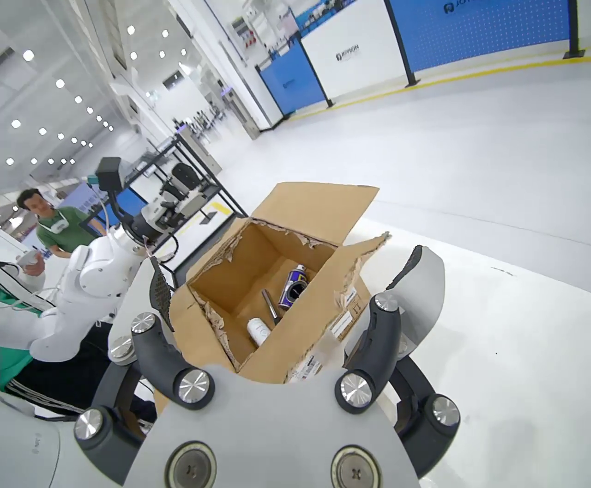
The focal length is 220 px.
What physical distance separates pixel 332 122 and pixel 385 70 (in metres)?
0.909

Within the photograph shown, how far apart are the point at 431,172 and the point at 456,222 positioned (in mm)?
507

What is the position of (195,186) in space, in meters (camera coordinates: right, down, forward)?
(-0.180, -0.099, 0.443)

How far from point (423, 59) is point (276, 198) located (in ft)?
9.861

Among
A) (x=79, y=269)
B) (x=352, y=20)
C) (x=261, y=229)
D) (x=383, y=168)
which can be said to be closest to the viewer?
(x=79, y=269)

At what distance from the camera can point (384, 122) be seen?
232.1 centimetres

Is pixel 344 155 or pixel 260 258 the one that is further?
pixel 344 155

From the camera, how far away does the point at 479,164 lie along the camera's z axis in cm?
129.8

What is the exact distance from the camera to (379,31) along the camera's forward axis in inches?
93.77

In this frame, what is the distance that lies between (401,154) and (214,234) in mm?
1728

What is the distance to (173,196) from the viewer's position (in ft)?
1.366

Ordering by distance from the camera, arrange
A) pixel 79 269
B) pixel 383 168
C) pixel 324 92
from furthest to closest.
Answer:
pixel 324 92 > pixel 383 168 > pixel 79 269

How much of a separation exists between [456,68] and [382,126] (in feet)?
3.339

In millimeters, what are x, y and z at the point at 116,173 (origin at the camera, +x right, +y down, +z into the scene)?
(-249, -94, 322)

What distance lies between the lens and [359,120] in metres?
2.696

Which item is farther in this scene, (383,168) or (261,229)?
(383,168)

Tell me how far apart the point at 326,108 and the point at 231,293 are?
4016 mm

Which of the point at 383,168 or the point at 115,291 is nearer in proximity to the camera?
the point at 115,291

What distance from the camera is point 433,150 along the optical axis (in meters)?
1.615

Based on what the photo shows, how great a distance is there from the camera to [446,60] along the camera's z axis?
212.7 cm

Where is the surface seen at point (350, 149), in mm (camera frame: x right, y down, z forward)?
(691, -931, 2328)

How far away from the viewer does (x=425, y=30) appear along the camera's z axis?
2038 mm

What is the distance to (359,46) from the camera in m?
2.691
